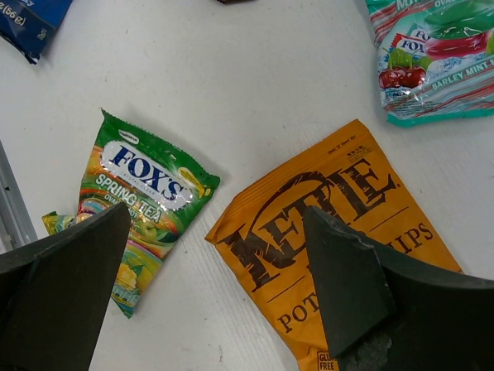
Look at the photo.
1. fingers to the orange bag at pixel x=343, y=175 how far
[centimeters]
15.6 cm.
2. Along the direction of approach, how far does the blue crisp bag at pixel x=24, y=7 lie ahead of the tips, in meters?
0.270 m.
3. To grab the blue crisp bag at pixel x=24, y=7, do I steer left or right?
Left.
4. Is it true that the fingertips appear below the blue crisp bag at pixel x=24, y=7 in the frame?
Yes.
